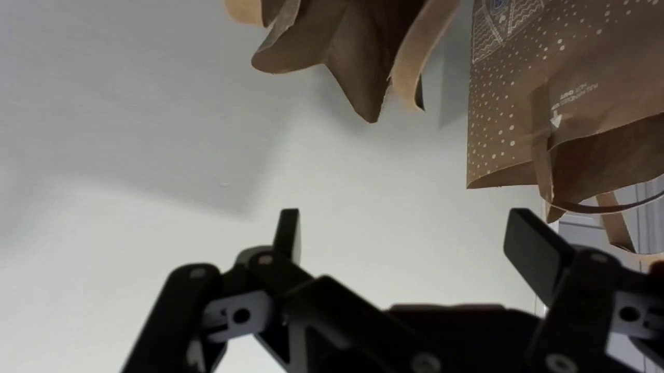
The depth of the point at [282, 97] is 54 centimetres.
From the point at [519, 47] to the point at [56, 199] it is 49 centimetres.
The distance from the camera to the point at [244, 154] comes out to 49 centimetres.
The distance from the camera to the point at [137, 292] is 40 centimetres.
